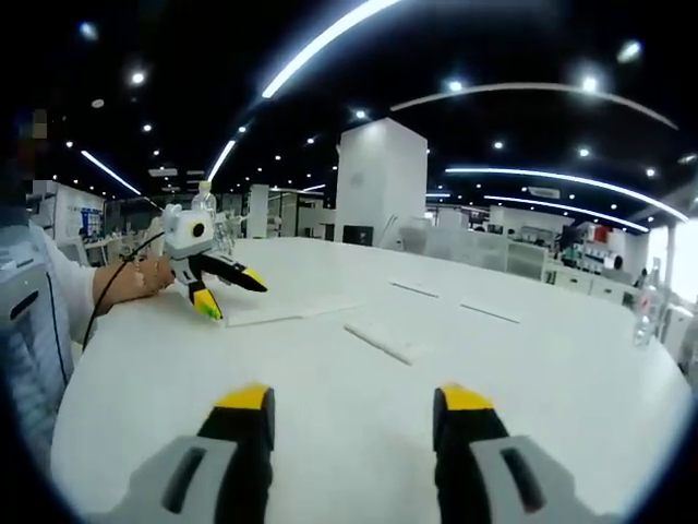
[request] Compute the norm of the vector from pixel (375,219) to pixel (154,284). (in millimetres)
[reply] I'd say 2810 millimetres.
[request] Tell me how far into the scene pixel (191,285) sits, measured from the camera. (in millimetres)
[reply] Pixel (191,285) sits about 254 millimetres away.
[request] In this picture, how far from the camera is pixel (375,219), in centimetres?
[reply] Roughly 291.8 centimetres.
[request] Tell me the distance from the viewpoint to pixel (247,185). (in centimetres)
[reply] Close to 540.0 centimetres.
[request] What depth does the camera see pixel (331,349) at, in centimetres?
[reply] Around 23.1 centimetres.
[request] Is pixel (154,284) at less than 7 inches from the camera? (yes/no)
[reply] no
